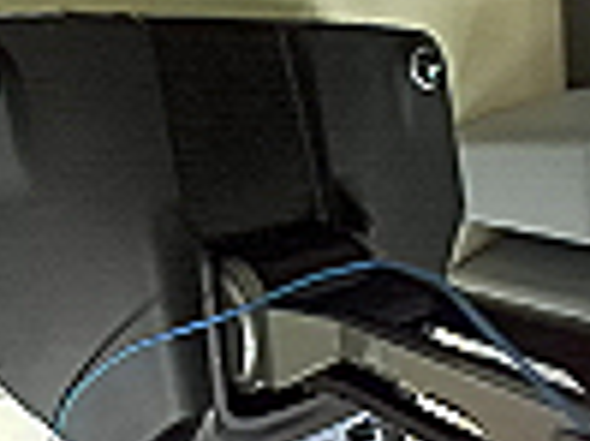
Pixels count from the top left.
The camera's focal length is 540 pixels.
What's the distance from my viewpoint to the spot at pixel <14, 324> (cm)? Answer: 46.1 centimeters
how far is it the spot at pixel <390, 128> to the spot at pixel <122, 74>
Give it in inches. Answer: 13.4 inches
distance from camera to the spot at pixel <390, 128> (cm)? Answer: 69.0 centimeters
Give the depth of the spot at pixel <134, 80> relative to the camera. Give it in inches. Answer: 20.2 inches
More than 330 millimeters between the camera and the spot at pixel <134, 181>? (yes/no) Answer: Yes
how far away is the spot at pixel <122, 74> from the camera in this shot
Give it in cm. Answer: 50.7 centimeters
